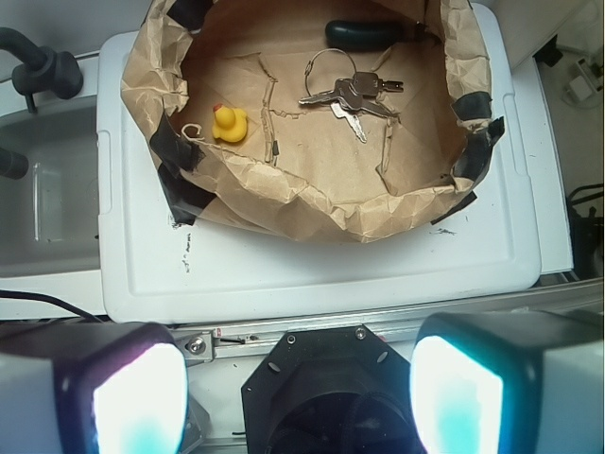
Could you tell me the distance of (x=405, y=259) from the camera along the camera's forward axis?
0.309 m

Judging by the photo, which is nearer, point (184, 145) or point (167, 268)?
point (184, 145)

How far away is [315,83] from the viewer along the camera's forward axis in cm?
30.2

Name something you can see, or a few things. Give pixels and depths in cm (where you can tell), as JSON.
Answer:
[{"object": "yellow duck", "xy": [230, 123], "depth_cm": 28.6}, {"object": "paper bowl", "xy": [313, 204]}]

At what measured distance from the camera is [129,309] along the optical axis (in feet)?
1.017

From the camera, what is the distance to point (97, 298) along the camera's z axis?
1.084 ft

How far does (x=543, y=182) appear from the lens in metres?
0.318

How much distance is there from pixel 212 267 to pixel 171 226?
5.9 cm

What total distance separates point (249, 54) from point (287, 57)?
3.9 centimetres

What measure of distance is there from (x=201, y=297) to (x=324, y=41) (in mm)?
282

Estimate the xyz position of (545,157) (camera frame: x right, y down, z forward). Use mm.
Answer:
(284, -81, 320)

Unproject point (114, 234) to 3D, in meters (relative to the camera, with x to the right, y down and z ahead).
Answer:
(-0.178, 0.003, 0.315)

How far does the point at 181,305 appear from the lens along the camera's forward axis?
308 mm

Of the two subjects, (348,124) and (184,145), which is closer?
(184,145)

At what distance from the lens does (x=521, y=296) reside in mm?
304

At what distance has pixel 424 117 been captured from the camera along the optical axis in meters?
0.292

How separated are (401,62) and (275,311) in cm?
27.4
